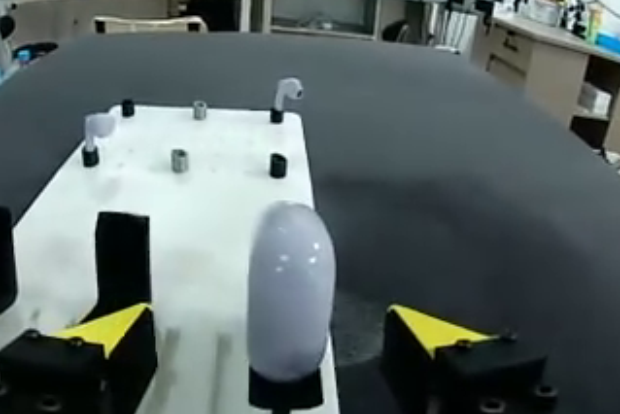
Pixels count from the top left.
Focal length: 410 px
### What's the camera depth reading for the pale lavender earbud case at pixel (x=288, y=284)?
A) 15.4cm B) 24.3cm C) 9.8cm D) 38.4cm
C

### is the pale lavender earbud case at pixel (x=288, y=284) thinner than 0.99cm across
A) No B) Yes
A

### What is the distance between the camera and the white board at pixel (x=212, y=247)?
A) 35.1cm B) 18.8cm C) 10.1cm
B

